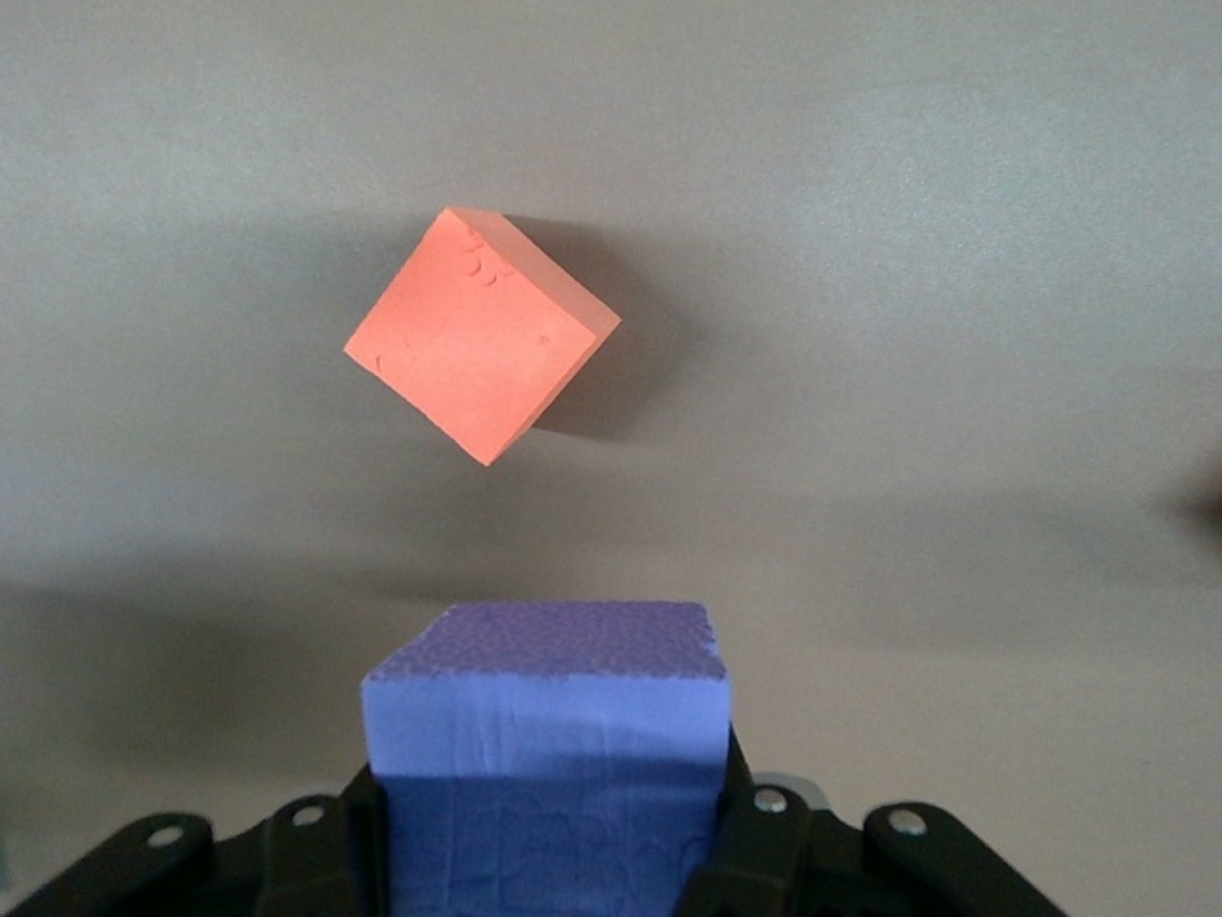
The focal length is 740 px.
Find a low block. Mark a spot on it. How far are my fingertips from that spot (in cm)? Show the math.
Where the fingertips would meet: at (566, 730), depth ~ 16.4 cm
Low block: at (548, 736), depth ~ 11.8 cm
Ahead = object depth - fingertip depth = 11.8 - 16.4 = -4.6 cm
Right of the fingertips ~ 0.0 cm
Down from the fingertips ~ -1.6 cm
Straight-line distance = sqrt(ahead**2 + right**2 + down**2) = sqrt((-4.6)**2 + 0.0**2 + (-1.6)**2) = 4.9 cm
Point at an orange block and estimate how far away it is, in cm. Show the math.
Location: (482, 329)
Opposite edges: (404, 268), (558, 393)
Size in the image = sqrt((558 - 404)**2 + (393 - 268)**2) = 198 px
Physical size ~ 6.3 cm
Depth = focal length * physical size / size in the image = 740 * 6.3 / 198 = 23.5 cm
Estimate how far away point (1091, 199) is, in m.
0.253
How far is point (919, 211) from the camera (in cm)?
26.2
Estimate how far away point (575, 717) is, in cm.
11.8
